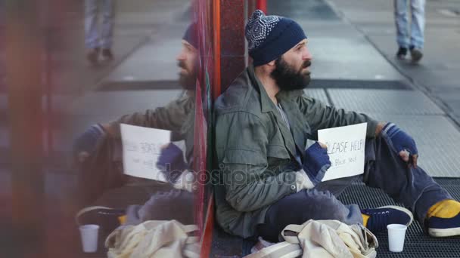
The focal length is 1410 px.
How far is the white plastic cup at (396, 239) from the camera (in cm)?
635.9
